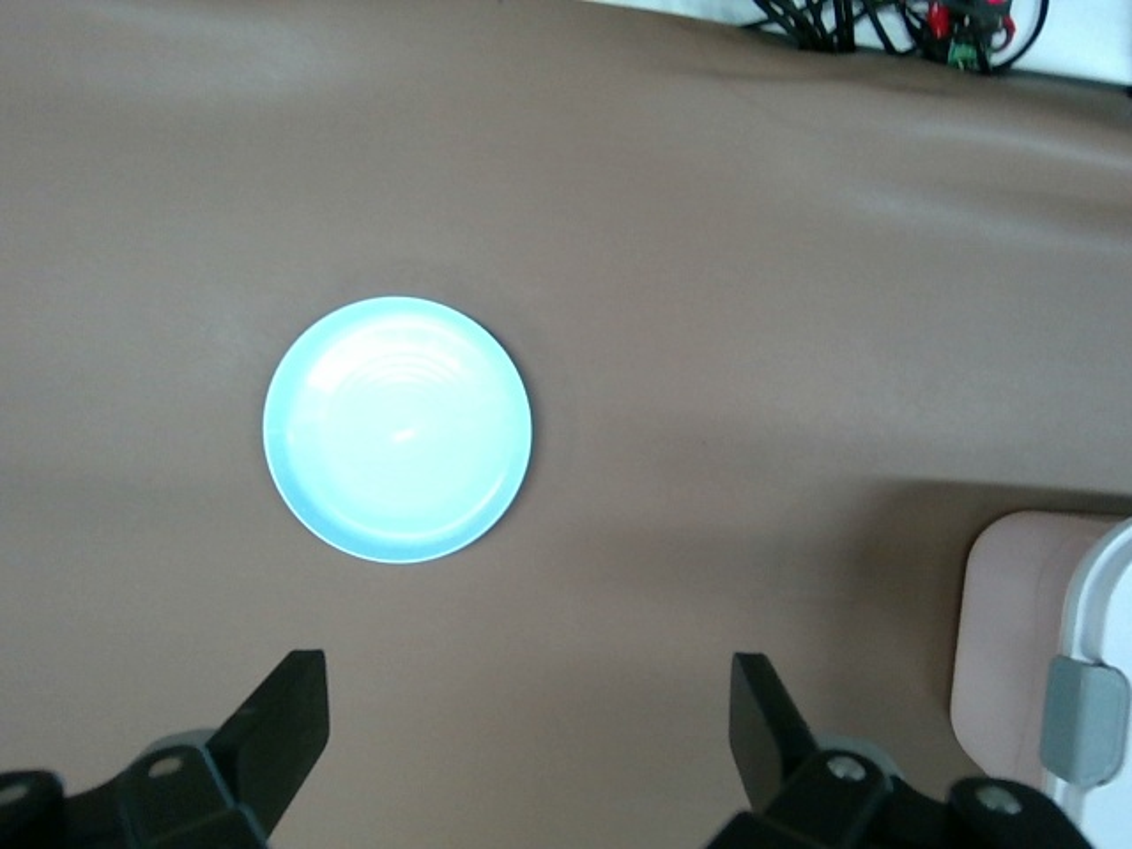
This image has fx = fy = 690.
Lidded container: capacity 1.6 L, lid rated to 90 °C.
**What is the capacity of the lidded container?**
The lidded container has a capacity of 1.6 L.

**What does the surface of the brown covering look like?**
It is plain and smooth with a soft sheen and some gentle wrinkles.

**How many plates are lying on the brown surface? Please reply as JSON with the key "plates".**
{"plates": 1}

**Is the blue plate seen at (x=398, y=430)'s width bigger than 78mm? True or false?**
true

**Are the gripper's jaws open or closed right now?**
Wide open

